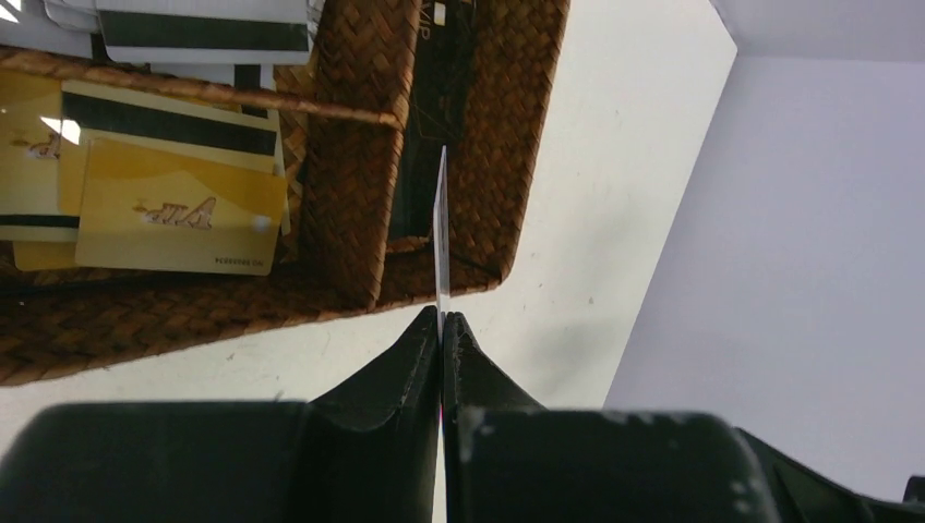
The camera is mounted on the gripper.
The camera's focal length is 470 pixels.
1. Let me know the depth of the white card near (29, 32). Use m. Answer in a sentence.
Relative to the camera, the white card near (29, 32) sits at a depth of 0.171 m.
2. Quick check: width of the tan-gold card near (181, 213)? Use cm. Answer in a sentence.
The tan-gold card near (181, 213) is approximately 5.3 cm in width.
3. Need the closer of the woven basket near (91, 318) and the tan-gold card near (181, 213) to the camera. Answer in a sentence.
In the comparison between the woven basket near (91, 318) and the tan-gold card near (181, 213), the closer to the camera is the woven basket.
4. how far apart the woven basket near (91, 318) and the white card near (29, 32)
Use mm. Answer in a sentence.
As the crow flies, the woven basket near (91, 318) to the white card near (29, 32) is 108 mm.
